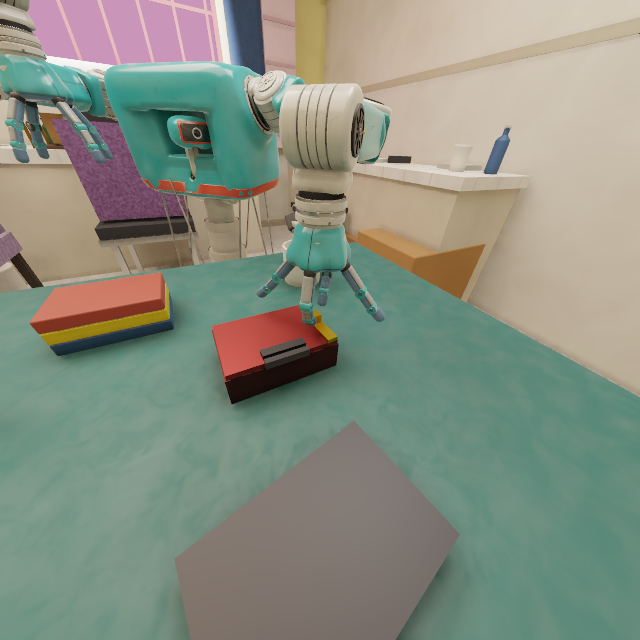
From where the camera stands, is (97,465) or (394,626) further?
(97,465)

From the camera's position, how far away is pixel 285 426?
0.29 m

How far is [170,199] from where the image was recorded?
1.59m

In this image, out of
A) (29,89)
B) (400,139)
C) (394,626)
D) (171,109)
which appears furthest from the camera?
(400,139)

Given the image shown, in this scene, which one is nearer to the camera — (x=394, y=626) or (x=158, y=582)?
(x=394, y=626)

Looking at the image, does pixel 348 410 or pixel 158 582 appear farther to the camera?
pixel 348 410

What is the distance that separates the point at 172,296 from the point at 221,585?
495 millimetres

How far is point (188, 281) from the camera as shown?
575 millimetres

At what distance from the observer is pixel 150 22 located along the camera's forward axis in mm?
2061

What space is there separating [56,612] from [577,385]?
0.62m

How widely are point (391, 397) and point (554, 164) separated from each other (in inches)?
72.53

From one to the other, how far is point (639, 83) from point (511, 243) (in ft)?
2.52

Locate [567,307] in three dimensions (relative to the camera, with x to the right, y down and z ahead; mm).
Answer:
(1482, -75, 1426)

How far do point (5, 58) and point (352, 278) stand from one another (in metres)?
0.62

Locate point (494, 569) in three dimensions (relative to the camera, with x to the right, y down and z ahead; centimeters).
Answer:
(14.5, 20.8, 19.8)

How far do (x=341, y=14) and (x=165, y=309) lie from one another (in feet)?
12.04

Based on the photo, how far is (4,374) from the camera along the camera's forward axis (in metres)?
0.34

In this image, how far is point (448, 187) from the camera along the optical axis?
1.22 meters

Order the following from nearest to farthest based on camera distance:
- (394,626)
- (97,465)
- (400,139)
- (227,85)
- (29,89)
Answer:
(394,626) → (97,465) → (29,89) → (227,85) → (400,139)

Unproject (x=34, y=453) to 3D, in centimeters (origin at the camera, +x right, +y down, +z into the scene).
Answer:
(-30.6, 14.3, 25.5)

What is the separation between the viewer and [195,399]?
1.037ft

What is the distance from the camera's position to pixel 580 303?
137.2 cm

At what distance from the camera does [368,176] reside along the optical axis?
1.73 meters
